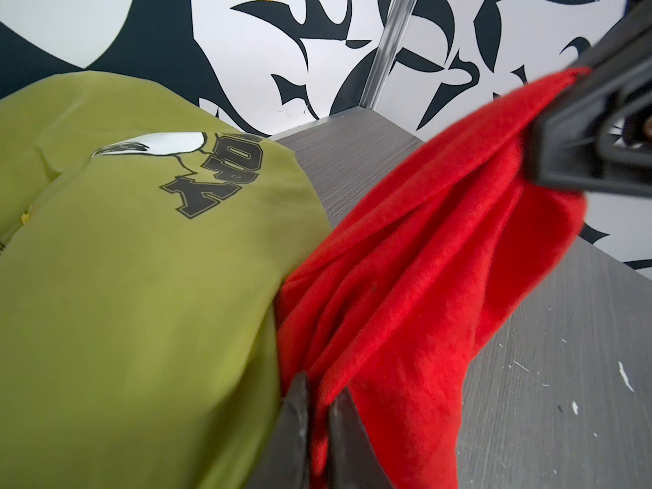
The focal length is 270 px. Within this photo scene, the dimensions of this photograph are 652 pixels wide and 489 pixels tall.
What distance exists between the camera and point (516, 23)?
1.677ft

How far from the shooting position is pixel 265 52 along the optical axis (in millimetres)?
397

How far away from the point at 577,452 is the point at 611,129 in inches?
13.00

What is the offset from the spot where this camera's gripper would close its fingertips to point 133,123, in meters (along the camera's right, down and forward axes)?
(-0.178, -0.154, 0.151)

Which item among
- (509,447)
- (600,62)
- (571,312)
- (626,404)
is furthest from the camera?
(571,312)

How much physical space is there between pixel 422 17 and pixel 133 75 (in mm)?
593

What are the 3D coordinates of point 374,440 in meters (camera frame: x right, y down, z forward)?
(0.016, 0.063, 0.096)

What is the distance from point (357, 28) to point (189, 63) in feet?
1.225

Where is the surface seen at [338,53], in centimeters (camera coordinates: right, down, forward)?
(2.4, -35.5, 53.3)

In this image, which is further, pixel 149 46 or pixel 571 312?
pixel 571 312

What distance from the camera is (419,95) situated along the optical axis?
0.661 metres

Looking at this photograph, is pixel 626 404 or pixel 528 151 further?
pixel 626 404

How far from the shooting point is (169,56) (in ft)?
0.980

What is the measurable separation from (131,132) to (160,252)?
0.191m

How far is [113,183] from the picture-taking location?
14.6 cm

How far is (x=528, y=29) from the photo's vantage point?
506 mm

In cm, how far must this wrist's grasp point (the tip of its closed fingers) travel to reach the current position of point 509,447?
25.9

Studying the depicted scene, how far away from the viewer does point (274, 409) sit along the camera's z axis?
98 mm

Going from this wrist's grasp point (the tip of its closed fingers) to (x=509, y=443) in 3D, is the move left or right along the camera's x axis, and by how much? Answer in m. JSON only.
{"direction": "right", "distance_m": 0.168}

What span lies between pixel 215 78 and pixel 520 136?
398 millimetres

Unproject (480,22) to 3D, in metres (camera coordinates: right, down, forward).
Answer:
(0.306, -0.412, 0.538)

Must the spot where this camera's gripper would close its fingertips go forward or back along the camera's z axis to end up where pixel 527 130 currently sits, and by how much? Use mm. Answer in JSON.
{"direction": "back", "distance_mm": 30}

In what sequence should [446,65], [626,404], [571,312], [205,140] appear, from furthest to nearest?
1. [446,65]
2. [571,312]
3. [626,404]
4. [205,140]

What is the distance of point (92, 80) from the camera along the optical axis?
0.773ft

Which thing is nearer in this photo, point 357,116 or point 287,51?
point 287,51

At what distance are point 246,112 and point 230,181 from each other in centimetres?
28.7

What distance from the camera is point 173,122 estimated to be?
27.2 centimetres
